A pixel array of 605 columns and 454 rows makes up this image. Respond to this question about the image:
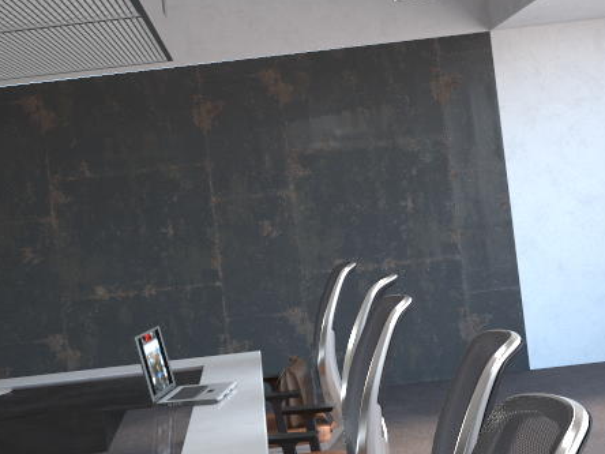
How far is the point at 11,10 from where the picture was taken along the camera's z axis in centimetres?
446

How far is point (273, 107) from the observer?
9.03 m

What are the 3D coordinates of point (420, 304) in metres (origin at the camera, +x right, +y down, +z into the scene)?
(0.87, 0.57, 9.12)

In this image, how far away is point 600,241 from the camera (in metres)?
9.17

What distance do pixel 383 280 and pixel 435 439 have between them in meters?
1.64

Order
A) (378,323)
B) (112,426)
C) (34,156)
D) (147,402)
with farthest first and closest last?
1. (34,156)
2. (147,402)
3. (112,426)
4. (378,323)

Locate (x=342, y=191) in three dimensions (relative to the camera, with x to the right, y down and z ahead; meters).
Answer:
(0.30, -0.27, 9.07)

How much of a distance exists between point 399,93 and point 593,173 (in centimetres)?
156

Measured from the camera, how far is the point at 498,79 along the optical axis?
910cm

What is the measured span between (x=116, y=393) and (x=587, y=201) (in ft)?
16.5

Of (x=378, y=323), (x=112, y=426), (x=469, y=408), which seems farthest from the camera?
(x=112, y=426)

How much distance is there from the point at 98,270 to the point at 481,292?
2.86 m

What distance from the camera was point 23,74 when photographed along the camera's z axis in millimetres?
6450

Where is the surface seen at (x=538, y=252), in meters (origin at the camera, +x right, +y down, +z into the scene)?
(1.76, 0.19, 9.14)

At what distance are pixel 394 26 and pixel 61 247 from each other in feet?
9.82

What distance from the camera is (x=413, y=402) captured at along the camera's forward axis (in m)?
8.32

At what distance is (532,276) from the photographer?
915 cm

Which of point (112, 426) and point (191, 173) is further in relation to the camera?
point (191, 173)

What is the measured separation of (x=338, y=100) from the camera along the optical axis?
9048 mm

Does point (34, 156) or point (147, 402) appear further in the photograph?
point (34, 156)

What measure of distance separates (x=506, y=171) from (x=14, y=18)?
5207 mm

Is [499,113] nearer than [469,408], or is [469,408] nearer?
[469,408]

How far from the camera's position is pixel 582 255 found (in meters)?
9.16
